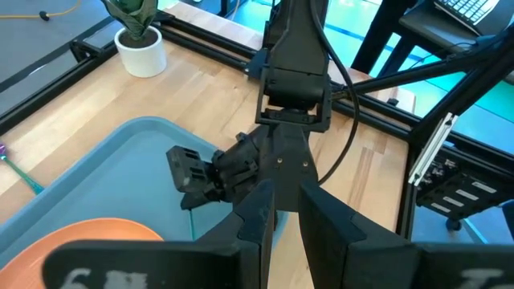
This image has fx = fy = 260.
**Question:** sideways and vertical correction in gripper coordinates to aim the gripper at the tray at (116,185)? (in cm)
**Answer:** Left by 25.8 centimetres / down by 15.9 centimetres

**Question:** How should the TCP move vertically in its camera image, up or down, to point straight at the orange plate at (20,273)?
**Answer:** Down

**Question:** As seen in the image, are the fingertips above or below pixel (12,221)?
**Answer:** Above

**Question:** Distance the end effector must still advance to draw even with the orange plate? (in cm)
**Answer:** 16.0 centimetres

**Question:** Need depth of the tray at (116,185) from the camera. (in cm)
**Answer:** 44.8 centimetres

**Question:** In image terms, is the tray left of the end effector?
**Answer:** Yes

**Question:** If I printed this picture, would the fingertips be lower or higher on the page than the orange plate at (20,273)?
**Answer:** Higher

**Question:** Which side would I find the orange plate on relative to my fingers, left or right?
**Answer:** Left

